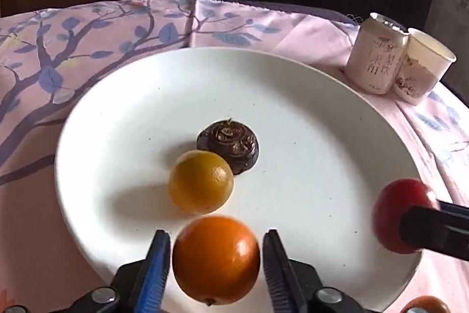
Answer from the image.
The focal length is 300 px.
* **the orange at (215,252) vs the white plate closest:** the orange
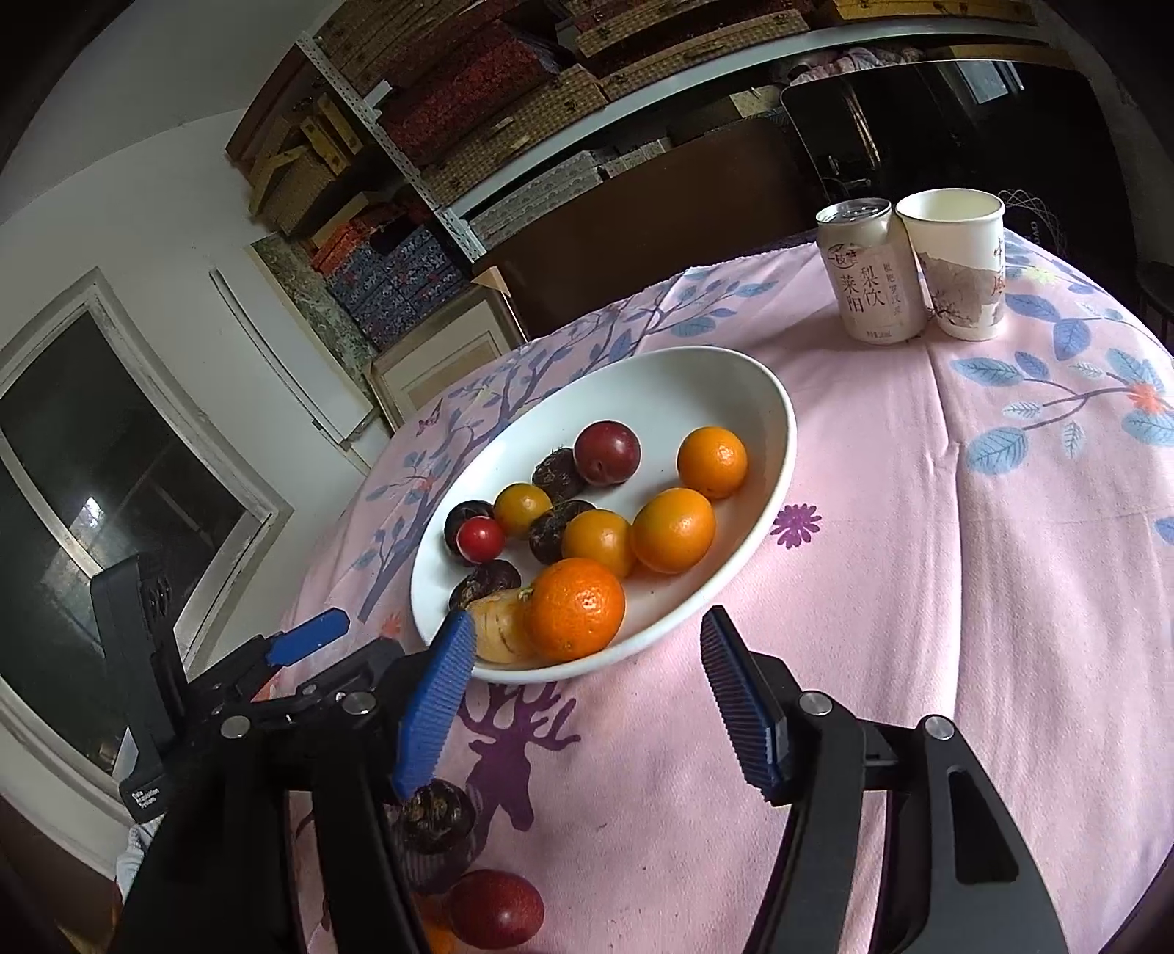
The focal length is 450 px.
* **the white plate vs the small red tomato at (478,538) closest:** the small red tomato
